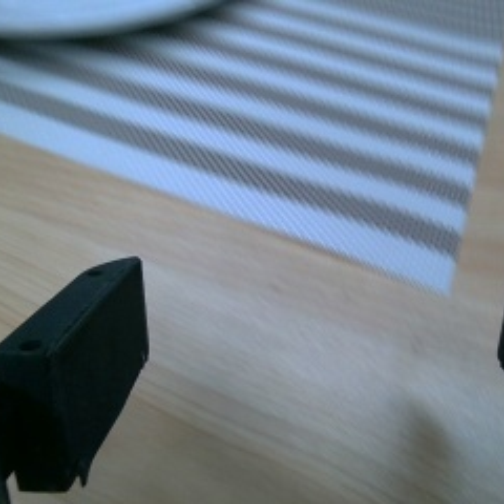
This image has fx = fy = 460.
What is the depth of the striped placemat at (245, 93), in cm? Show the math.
Real size ≈ 20.6 cm
Edge pixels: (18, 42), (481, 147)
Size in the image = √((481 − 18)² + (147 − 42)²) = 475 px
Depth = focal length × real size ÷ size in the image = 460 × 20.6 ÷ 475 = 19.9 cm
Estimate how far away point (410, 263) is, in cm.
14.5
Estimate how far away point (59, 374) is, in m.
0.06
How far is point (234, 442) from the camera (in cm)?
11.3
